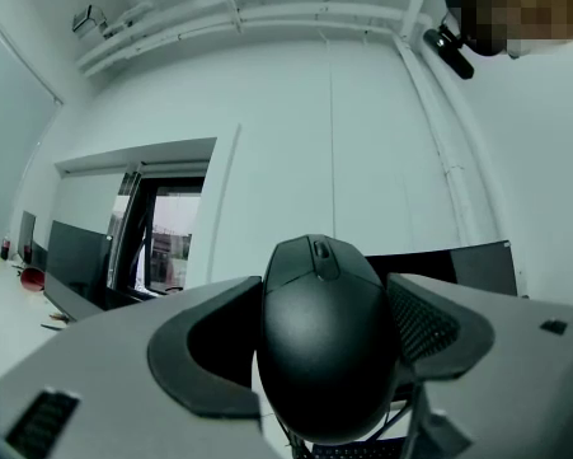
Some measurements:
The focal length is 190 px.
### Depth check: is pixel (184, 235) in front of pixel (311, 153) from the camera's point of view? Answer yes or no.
No

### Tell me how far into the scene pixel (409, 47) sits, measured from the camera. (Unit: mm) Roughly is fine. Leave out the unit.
763

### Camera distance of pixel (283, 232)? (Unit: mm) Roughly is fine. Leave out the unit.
736

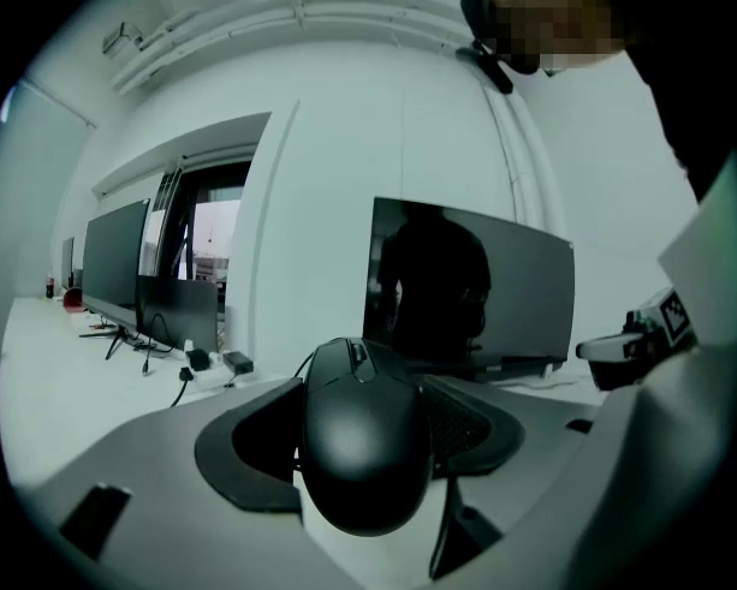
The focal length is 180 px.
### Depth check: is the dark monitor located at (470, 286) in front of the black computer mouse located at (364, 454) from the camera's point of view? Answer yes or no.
No

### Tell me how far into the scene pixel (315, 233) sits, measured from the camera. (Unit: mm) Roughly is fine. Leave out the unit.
558

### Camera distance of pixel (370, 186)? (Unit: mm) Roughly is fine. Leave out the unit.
575

